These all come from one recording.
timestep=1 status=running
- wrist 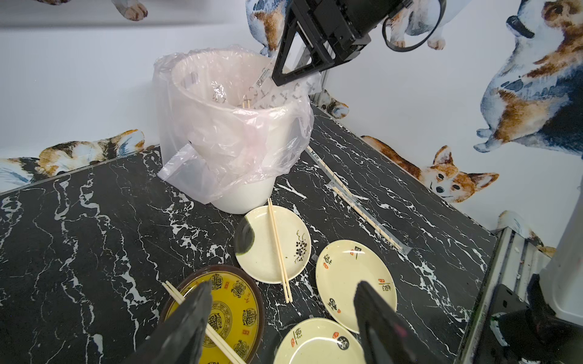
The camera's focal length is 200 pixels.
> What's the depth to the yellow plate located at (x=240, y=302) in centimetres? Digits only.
32.8
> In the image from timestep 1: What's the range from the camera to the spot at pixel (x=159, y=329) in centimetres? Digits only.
6.1
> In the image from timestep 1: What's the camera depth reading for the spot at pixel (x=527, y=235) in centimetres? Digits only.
52.2
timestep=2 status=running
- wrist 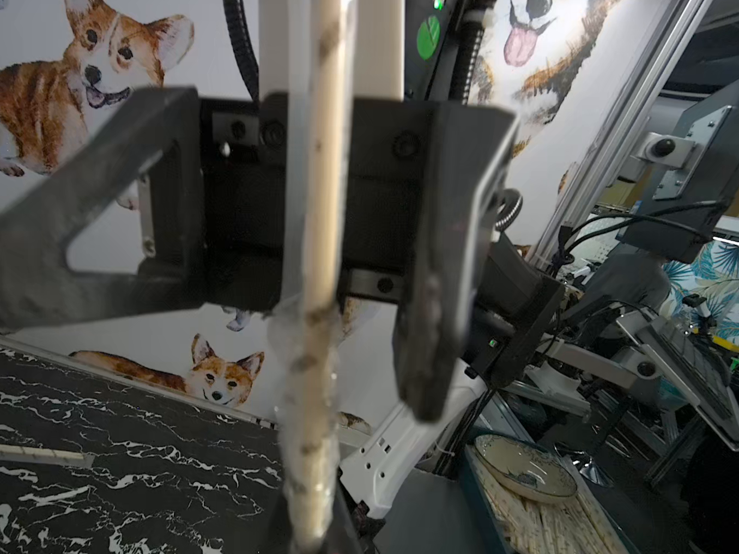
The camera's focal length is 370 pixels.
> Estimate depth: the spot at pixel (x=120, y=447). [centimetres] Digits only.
48.5
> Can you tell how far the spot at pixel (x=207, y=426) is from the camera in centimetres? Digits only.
59.7
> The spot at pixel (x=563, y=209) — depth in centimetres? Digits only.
65.9
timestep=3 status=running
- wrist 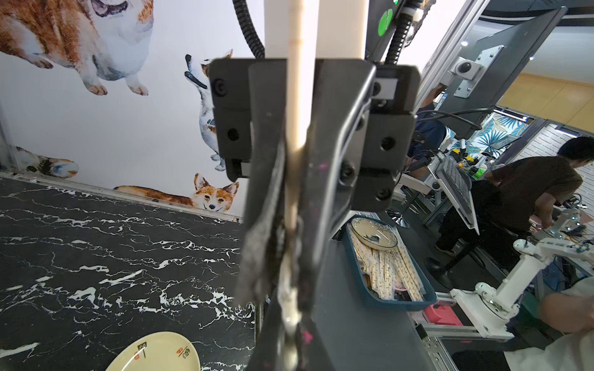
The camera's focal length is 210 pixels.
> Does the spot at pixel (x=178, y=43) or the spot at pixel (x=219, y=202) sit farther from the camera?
spot at pixel (x=219, y=202)
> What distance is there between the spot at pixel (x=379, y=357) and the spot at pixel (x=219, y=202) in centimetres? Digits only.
63.0
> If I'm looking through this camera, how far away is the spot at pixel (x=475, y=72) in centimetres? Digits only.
51.8
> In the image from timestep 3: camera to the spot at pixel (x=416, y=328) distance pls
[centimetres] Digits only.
64.2
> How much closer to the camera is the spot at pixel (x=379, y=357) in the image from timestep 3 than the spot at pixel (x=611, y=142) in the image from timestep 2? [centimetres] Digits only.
8.7
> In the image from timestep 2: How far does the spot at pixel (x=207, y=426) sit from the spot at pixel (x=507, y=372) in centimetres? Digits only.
48.9
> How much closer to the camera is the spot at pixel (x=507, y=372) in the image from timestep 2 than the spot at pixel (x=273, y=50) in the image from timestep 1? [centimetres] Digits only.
21.3
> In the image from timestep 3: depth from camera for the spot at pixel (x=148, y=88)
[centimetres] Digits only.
53.1
